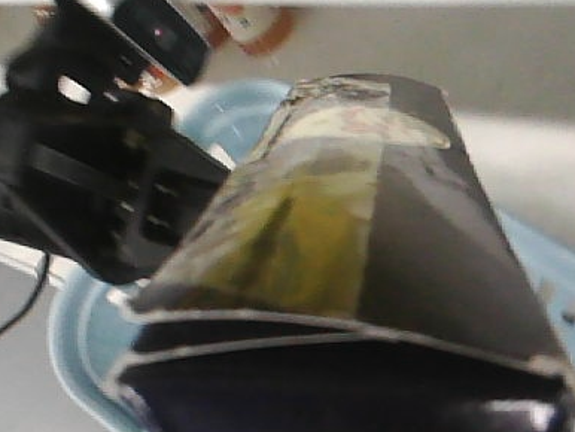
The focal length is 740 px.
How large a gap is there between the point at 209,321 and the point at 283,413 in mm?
11

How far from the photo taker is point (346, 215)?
87mm

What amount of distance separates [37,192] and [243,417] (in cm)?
22.1

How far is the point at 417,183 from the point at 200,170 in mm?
182

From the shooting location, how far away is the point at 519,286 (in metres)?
0.08

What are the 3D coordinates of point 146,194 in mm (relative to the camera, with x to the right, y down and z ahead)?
(-51, -8, 273)

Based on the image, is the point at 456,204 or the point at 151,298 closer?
the point at 151,298

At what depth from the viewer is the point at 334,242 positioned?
81mm

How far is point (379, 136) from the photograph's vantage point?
0.390 feet

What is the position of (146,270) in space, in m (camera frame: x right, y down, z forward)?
(-0.054, 0.021, 0.289)

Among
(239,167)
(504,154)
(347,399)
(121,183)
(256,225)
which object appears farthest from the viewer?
(504,154)

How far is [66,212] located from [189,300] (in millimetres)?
216

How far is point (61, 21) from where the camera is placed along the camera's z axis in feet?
0.96

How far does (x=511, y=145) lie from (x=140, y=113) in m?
0.32

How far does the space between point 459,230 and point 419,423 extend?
3.3 cm

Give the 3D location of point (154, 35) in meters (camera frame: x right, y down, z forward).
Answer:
(-0.053, -0.073, 0.304)

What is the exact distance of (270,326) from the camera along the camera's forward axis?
67mm

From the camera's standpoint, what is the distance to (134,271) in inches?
11.45

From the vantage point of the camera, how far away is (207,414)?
2.61 inches

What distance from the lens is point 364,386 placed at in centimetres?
6.4

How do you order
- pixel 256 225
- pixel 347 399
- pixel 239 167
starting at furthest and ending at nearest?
pixel 239 167 > pixel 256 225 > pixel 347 399

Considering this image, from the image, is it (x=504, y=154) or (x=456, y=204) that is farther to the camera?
(x=504, y=154)

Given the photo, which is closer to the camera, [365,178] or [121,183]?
[365,178]
